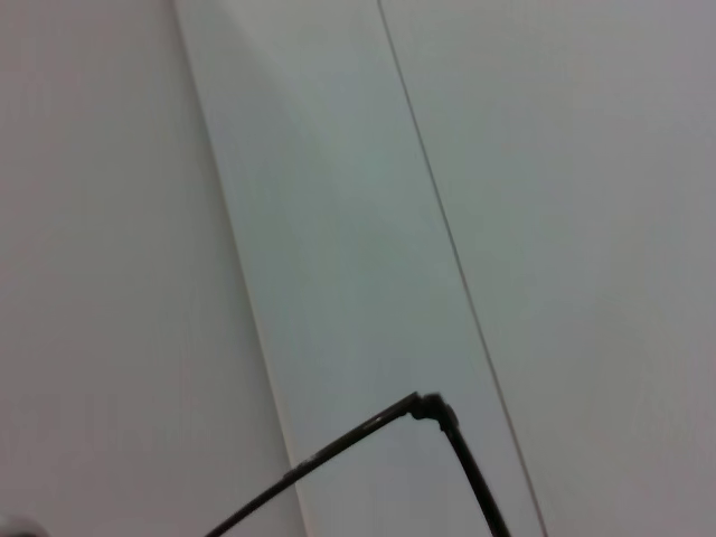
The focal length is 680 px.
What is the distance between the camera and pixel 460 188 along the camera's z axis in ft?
1.774

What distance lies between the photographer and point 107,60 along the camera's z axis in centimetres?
72.7

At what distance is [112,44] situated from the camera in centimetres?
73.2

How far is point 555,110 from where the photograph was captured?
47.7cm

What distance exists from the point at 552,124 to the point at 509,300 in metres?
0.131

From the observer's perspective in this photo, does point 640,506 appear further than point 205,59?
No

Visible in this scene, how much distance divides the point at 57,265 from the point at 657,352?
0.522 metres

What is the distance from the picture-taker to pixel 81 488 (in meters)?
0.613

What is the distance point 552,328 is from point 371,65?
288 mm

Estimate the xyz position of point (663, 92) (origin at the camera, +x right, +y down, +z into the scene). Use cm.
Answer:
(18.2, -10.9, 41.7)

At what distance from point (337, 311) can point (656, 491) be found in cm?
35.0

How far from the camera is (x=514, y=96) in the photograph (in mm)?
503

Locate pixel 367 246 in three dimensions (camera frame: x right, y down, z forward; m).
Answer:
(0.002, -0.022, 0.640)

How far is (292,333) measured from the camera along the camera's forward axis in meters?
0.765

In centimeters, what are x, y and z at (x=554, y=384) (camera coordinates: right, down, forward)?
(13.5, 8.2, 48.8)

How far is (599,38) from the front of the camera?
451mm

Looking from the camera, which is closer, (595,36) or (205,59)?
(595,36)

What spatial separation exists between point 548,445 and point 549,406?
0.030 metres

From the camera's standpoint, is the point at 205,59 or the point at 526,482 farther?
the point at 205,59

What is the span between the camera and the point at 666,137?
41.5 cm

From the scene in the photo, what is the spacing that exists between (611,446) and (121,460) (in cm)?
44.3
